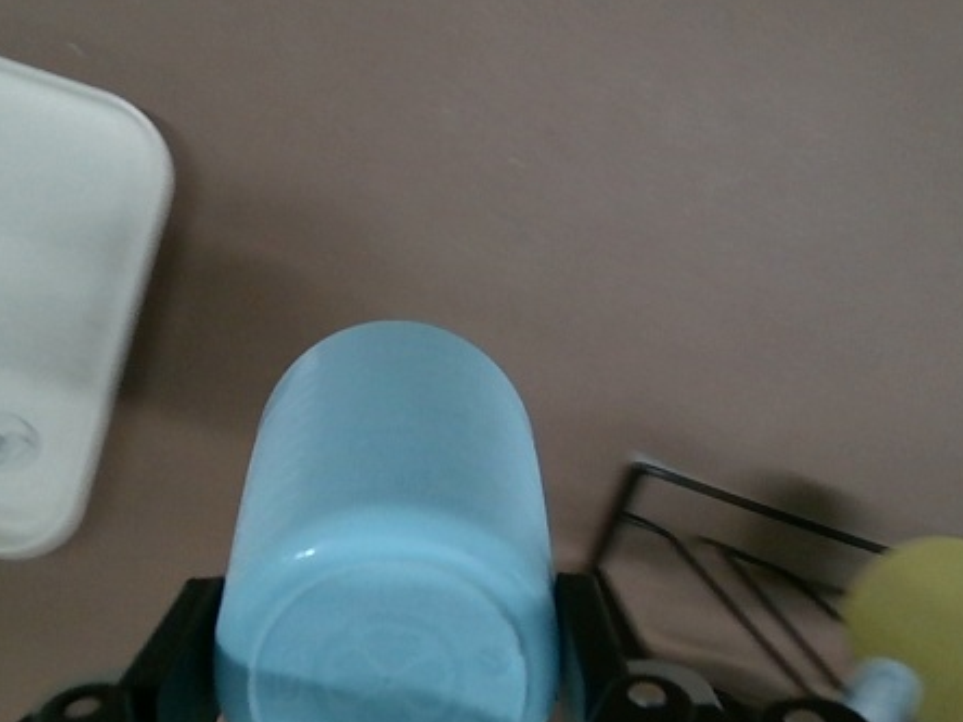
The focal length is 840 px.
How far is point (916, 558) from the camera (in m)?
0.348
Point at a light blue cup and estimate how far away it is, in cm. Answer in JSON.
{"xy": [387, 632], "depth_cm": 13.1}
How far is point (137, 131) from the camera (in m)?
0.366
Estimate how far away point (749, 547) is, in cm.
43.1
